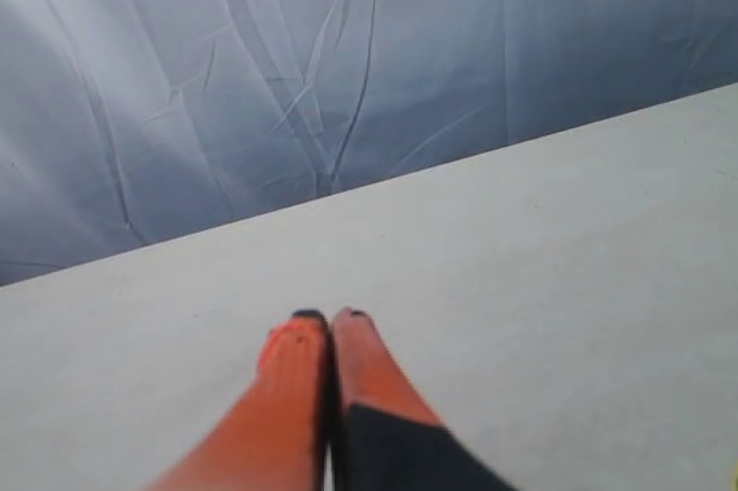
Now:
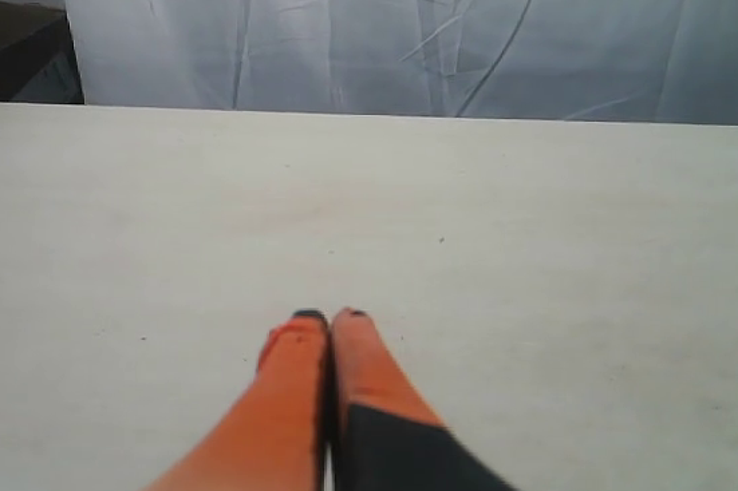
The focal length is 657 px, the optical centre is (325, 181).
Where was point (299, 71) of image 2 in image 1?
[179, 172]
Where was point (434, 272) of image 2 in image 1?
hidden
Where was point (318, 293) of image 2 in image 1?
hidden
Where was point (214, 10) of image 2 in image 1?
[77, 147]
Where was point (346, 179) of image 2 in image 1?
[253, 318]
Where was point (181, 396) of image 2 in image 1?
out of view
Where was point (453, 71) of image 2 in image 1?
[321, 129]
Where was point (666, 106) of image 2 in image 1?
[514, 104]
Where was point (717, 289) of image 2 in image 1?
[576, 357]
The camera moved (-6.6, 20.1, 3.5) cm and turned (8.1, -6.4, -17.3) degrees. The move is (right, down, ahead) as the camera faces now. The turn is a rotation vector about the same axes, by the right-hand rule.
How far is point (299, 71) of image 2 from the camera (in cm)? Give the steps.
Same point in image 1: (179, 172)
Lens distortion: small
Corrected for the turn = (179, 172) rotated by (-8.1, 6.4, 17.3) degrees = (248, 232)
Parallax in y = 232 - 71 = 161 px
Pixels from centre = 232 - 181 = 51 px
Depth = (focal length * move down - pixels from centre * move ahead) / parallax = (657 * 20.1 - 51 * 3.5) / 161 = (13205.7 - 178.5) / 161 = 13027.2 / 161 = 80.9 cm
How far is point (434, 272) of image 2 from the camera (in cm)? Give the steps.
Same point in image 1: hidden, so can't triangulate
Depth by eye ~ 45.9 cm
